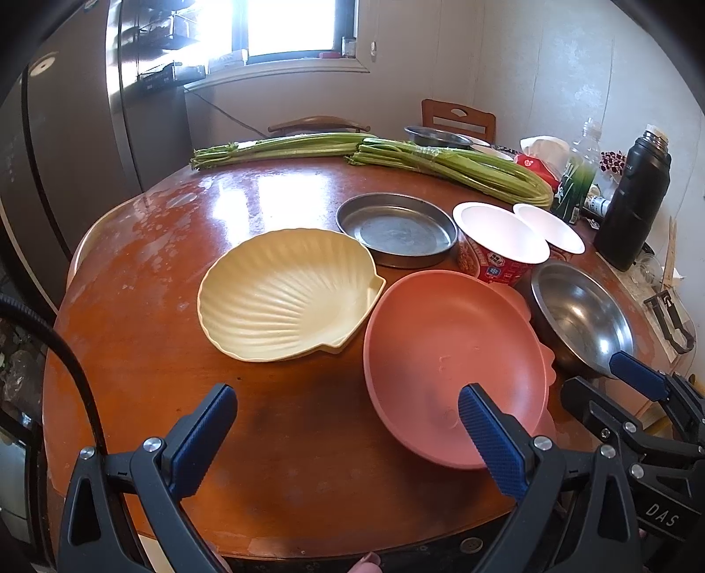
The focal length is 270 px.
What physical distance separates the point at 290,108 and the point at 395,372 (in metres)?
1.388

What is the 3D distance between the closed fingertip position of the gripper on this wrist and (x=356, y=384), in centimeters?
5.1

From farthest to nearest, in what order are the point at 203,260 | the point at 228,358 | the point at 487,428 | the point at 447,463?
the point at 203,260, the point at 228,358, the point at 447,463, the point at 487,428

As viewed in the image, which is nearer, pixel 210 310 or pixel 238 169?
pixel 210 310

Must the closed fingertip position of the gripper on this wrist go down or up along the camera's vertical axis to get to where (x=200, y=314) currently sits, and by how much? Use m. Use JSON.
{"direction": "up", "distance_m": 0.030}

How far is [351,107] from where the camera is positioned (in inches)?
42.94

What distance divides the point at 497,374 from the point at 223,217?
0.365 meters

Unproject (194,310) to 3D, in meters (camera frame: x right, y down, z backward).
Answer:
(-0.140, 0.002, -0.215)

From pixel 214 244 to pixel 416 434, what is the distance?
0.284m

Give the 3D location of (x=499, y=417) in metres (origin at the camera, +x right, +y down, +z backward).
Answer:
(0.053, 0.039, -0.079)

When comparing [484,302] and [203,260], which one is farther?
[203,260]

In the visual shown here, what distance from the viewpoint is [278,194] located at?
1.235 ft

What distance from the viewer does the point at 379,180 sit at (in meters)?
0.424

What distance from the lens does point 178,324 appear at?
20.2cm

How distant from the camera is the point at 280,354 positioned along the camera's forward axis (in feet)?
0.554

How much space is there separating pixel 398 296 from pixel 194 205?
362mm

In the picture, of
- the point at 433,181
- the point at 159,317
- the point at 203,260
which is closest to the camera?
the point at 159,317

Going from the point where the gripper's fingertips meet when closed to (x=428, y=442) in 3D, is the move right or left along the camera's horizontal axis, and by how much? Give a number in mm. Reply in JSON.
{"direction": "right", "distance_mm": 45}

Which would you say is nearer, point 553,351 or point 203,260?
point 553,351

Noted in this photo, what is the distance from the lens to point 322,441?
0.493 ft

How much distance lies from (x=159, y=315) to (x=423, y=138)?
1.915ft

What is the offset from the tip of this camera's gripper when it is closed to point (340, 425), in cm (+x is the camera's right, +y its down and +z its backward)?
(-0.5, 3.9, -2.8)

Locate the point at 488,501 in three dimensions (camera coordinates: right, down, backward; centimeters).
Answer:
(8.7, 12.2, -12.0)

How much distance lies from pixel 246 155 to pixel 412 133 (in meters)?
0.369

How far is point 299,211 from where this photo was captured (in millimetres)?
336

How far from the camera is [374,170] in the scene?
18.06 inches

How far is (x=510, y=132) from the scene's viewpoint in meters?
0.937
